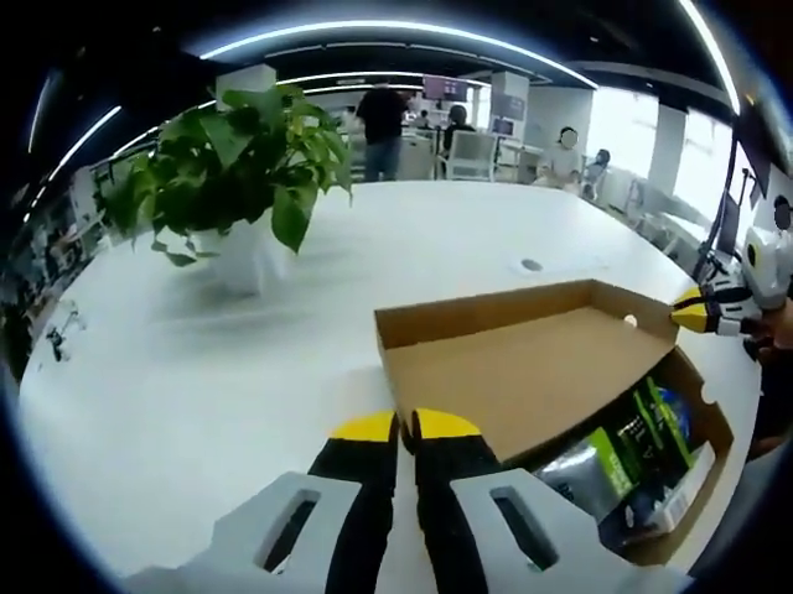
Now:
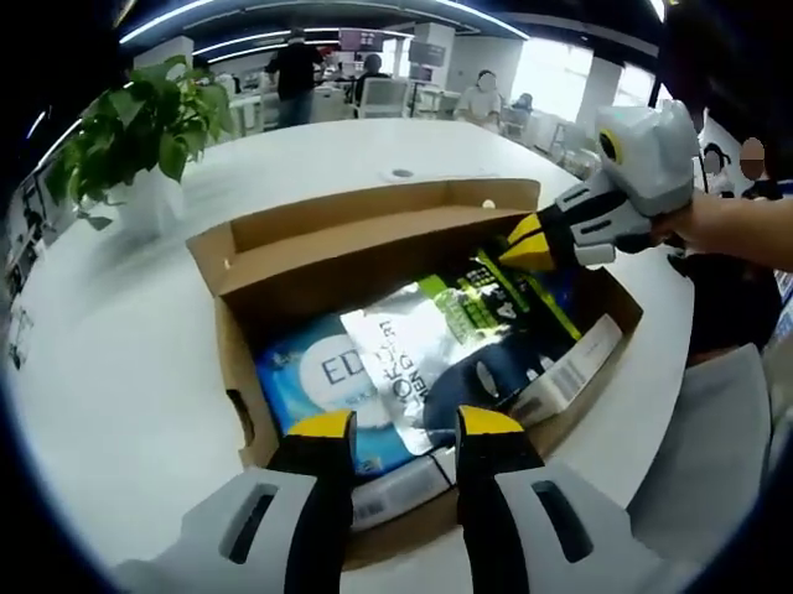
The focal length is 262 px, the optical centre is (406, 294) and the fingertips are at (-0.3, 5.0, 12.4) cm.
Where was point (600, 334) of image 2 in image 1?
[702, 462]
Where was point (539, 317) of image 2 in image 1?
[668, 452]
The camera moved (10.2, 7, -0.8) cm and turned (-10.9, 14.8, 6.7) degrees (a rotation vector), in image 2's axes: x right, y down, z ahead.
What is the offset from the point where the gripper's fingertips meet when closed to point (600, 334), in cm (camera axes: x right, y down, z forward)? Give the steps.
Same point in image 1: (702, 462)
Lens distortion: too large to triangulate
Estimated depth ~ 17.1 cm
Right of the camera ~ 16.0 cm
Down from the camera ~ 3.3 cm
From the fingertips = (right, down, depth) - fingertips = (16.0, 3.3, 17.1) - (-0.3, 5.0, 12.4) = (16.3, -1.7, 4.7) cm
Is that point where the fingertips would close? no
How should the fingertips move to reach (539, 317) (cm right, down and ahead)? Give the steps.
Same point in image 1: (668, 452)
Lens distortion: too large to triangulate
Estimated depth ~ 18.8 cm
Right of the camera ~ 10.6 cm
Down from the camera ~ 1.8 cm
From the fingertips = (right, down, depth) - fingertips = (10.6, 1.8, 18.8) - (-0.3, 5.0, 12.4) = (10.9, -3.2, 6.4) cm
Is that point where the fingertips would close? no
